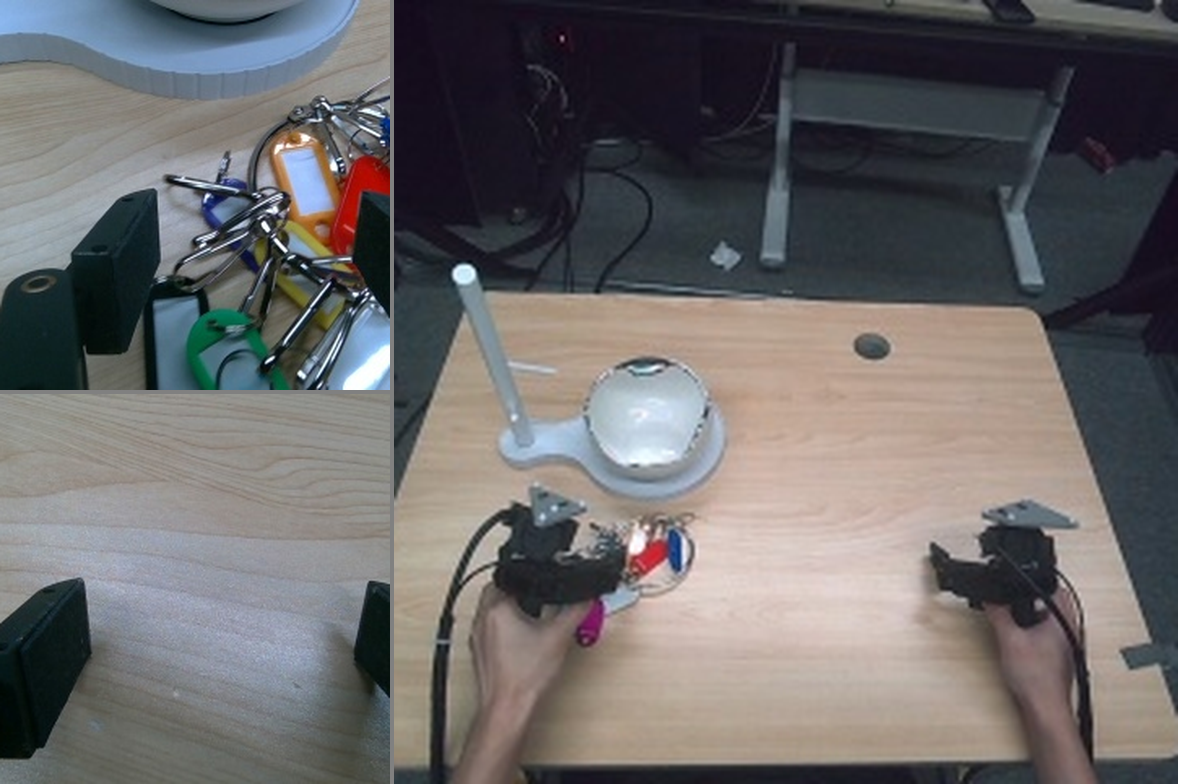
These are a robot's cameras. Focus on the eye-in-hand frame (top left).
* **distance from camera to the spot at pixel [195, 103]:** 15.5 cm
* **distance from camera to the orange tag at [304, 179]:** 13.8 cm
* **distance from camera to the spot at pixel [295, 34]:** 15.5 cm
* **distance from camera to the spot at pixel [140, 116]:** 15.3 cm
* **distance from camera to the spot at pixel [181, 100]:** 15.6 cm
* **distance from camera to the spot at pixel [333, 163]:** 13.9 cm
